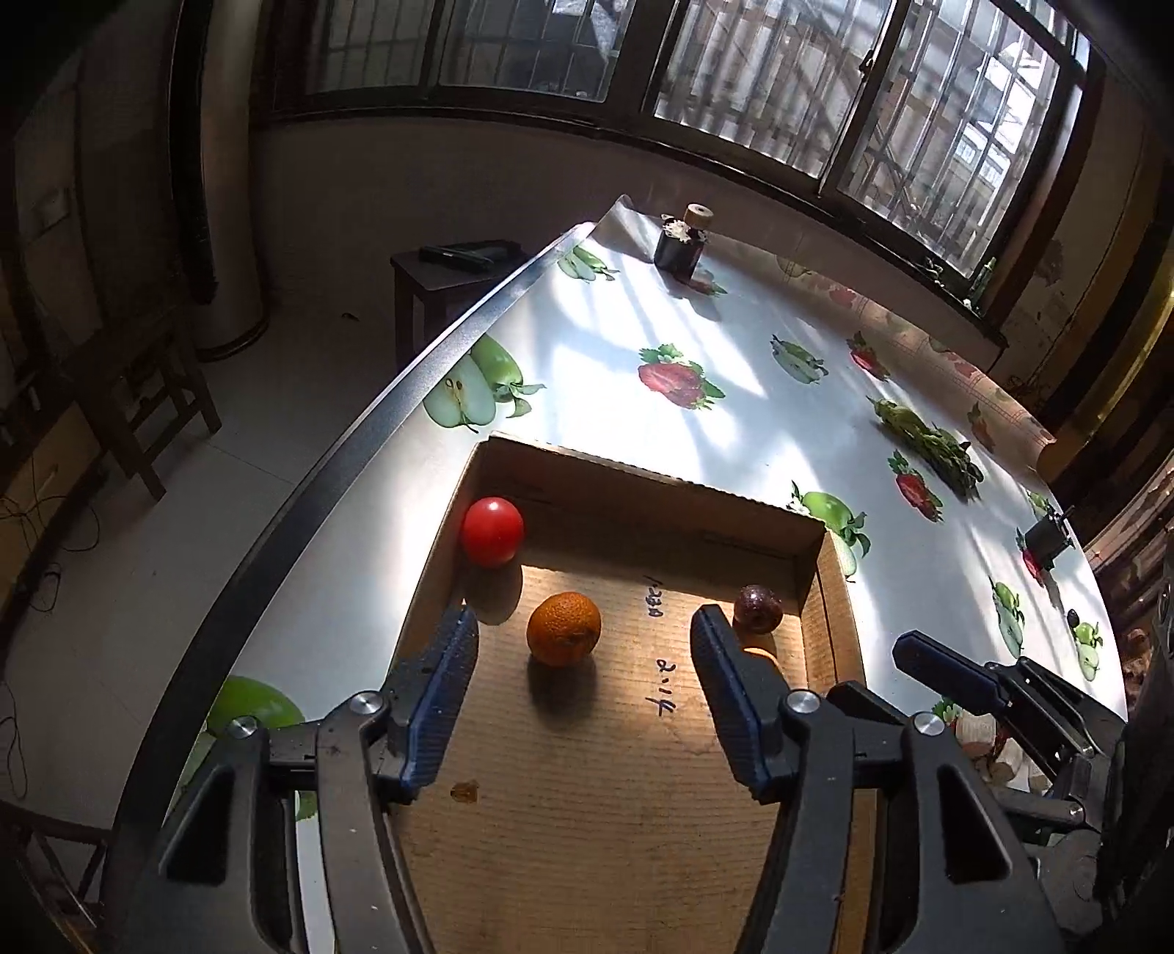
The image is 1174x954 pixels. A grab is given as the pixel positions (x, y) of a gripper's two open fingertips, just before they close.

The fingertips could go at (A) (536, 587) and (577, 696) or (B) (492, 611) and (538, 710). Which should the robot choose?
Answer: A

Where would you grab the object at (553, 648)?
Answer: [[507, 613], [610, 665]]

